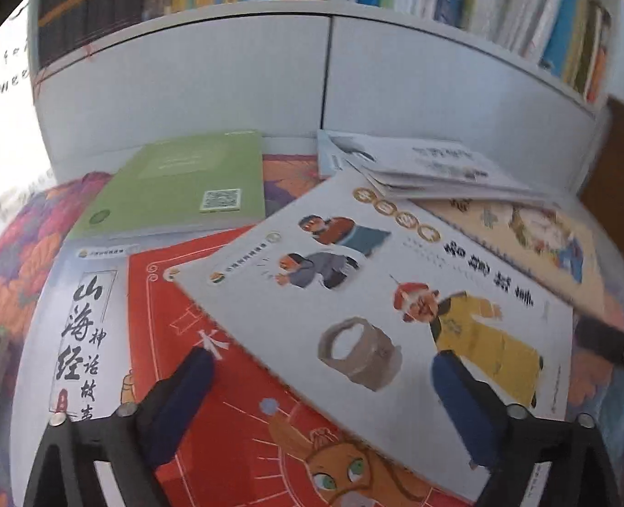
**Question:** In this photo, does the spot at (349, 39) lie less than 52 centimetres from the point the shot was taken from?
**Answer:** Yep

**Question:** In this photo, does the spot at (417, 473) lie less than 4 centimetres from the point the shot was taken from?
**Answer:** Nope

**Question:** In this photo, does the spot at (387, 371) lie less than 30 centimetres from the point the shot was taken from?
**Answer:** Yep

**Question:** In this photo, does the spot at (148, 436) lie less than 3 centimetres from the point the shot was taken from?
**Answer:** Nope

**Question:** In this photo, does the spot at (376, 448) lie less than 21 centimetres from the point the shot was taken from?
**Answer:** Yep

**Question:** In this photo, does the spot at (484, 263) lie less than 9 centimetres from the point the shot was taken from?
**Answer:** Nope

